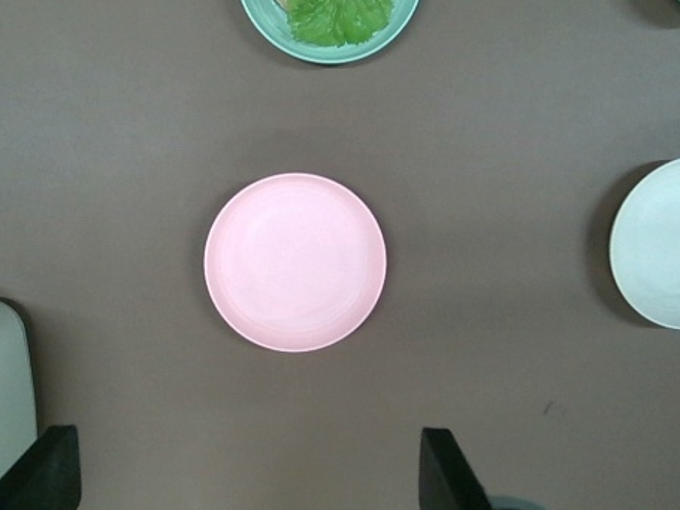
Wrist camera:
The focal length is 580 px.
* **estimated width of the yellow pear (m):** Not visible.
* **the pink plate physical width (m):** 0.20
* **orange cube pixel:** Not visible.
